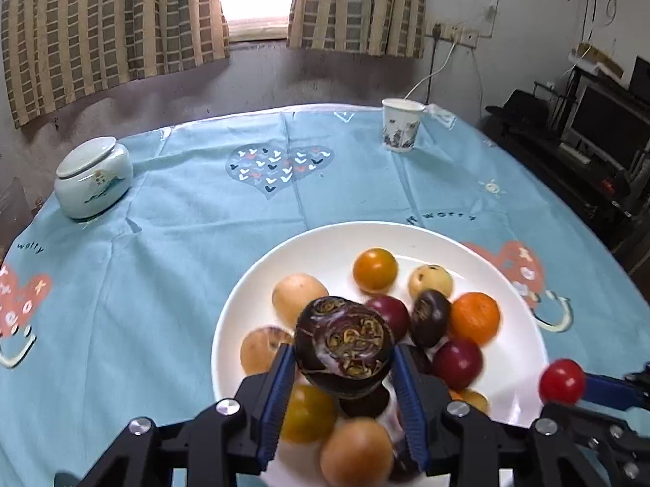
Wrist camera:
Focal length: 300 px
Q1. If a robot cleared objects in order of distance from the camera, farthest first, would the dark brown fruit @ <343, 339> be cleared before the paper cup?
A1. no

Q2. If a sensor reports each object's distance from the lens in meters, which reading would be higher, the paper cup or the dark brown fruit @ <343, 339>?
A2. the paper cup

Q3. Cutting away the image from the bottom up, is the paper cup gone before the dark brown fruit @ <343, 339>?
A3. no

